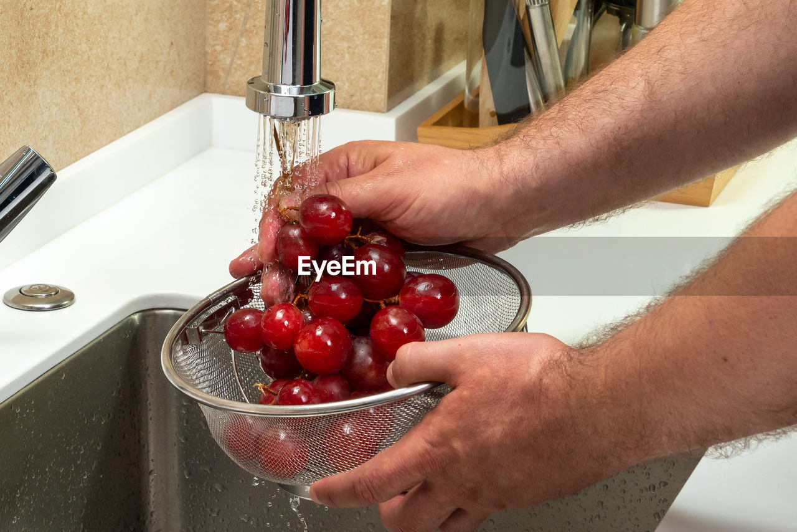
bigger in real life the colander rim or the wooden knife block: wooden knife block
the colander rim or the wooden knife block farther away: wooden knife block
depth reading for the red grape at (x=430, y=299) (centimetres): 73.3
the red grape at (x=430, y=299) - width (centimetres): 2.9
